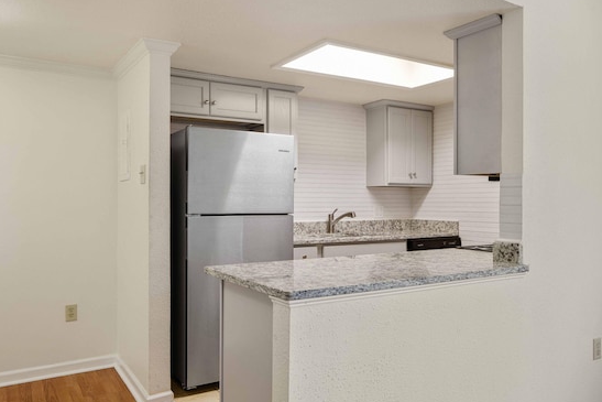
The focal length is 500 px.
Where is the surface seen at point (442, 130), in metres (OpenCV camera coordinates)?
(1.46, -0.73, 5.08)

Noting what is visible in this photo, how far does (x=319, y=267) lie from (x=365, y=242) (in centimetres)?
217

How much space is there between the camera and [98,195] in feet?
12.4

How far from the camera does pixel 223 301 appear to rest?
2.21 meters

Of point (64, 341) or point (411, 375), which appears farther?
point (64, 341)

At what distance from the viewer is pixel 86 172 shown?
3.73 metres

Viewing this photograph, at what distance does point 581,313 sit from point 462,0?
1721 mm

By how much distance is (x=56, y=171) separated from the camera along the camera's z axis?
3632mm

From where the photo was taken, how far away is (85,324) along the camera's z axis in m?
3.73

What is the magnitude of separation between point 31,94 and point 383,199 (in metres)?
3.32

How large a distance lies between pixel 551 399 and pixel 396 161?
115 inches

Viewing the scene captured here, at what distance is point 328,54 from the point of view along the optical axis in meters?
3.81

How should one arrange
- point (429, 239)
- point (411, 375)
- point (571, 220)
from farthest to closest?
point (429, 239) → point (571, 220) → point (411, 375)

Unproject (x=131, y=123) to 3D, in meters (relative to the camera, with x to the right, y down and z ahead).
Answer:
(-1.16, -0.53, 3.48)

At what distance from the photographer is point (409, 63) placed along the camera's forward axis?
423 cm

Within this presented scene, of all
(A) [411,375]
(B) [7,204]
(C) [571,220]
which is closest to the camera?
(A) [411,375]

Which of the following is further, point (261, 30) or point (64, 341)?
point (64, 341)

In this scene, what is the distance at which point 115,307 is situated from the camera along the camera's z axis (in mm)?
3832

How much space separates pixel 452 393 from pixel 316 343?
2.48 ft

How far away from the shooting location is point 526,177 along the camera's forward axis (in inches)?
93.1

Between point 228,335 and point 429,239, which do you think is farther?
point 429,239

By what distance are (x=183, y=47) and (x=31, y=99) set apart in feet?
3.97

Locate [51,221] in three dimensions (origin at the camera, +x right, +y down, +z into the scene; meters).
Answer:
(-1.78, 0.15, 3.62)
